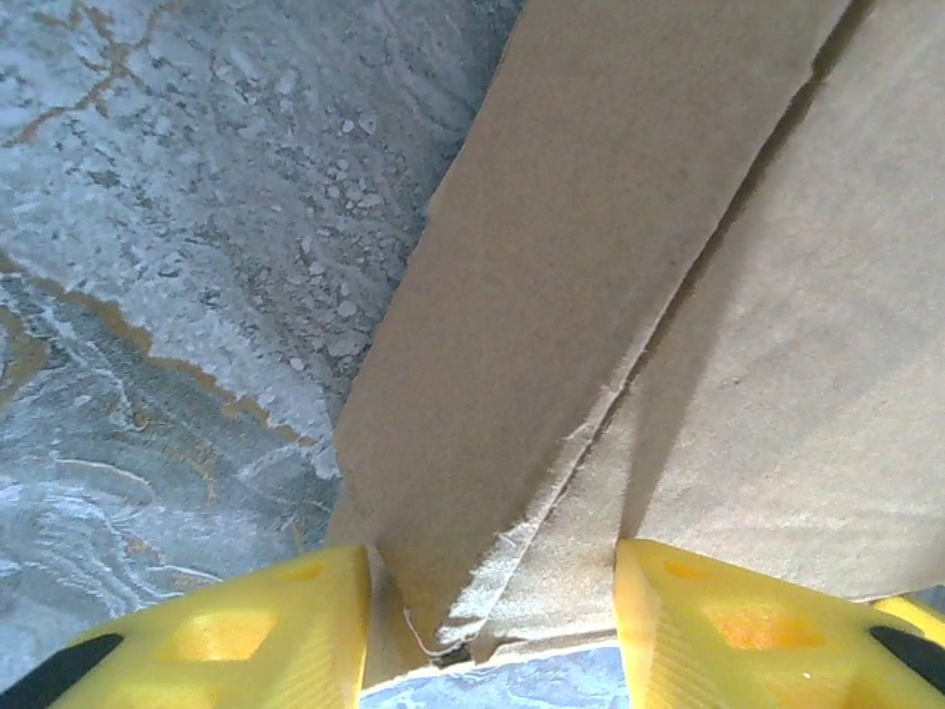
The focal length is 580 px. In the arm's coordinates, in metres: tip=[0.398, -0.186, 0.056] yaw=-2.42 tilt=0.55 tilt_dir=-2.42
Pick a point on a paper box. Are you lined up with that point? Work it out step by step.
Paper box: pixel (620, 296)
Going straight down, the gripper lands at: (487, 573)
Error right in the image ≈ 0.014 m
Error up in the image ≈ 0.048 m
Image right, in the arm's axes = (cos(yaw), sin(yaw)) = (cos(-2.42), sin(-2.42)) = (-0.751, -0.661)
Image up, in the arm's axes = (-sin(yaw), cos(yaw)) = (0.661, -0.751)
Move = error right · image right + error up · image up = 0.014 · (-0.751, -0.661) + 0.048 · (0.661, -0.751) = (0.021, -0.045) m
Target = tip + move = (0.398, -0.186) + (0.021, -0.045) = (0.419, -0.231) m
Distance to move = √(0.021² + (-0.045)²) = 0.050 m
Lined up (within 0.02 m)? 0.050 ≥ 0.02, so no
